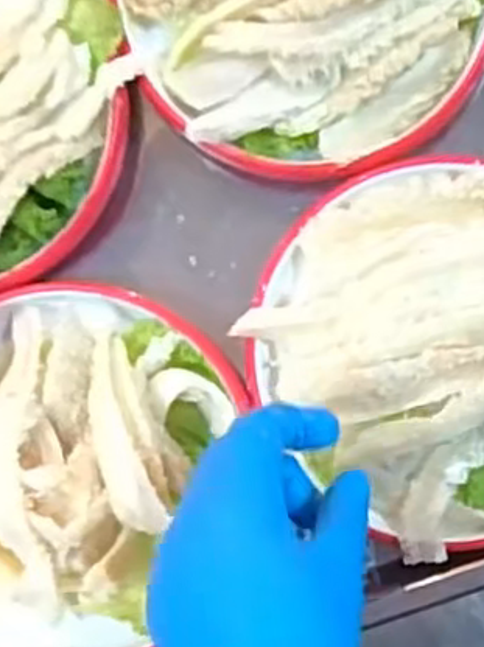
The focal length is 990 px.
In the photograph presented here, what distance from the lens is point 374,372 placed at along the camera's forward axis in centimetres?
43.4

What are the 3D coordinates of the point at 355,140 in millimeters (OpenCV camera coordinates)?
(52, -81, 461)

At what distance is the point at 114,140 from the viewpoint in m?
0.474

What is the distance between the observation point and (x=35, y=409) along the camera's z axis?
449 mm

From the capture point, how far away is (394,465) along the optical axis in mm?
439

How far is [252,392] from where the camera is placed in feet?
1.490

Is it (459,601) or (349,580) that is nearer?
(349,580)

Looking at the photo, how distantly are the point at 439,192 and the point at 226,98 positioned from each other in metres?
0.103

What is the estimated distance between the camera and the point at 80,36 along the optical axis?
47.0 cm

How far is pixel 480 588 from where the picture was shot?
0.430m

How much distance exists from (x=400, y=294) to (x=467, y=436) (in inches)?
2.77

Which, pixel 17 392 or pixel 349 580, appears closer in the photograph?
pixel 349 580

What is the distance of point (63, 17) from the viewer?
465mm

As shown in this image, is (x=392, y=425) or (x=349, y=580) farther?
(x=392, y=425)

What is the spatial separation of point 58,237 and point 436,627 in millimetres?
249

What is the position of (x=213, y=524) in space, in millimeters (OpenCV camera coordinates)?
(-10, 74, 364)

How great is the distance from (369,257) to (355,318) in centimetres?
2.8

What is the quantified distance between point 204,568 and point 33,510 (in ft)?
0.348

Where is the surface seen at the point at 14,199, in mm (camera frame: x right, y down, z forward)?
(-99, -53, 468)

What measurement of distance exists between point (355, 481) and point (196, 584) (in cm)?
8.3

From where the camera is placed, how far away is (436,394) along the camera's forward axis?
440mm
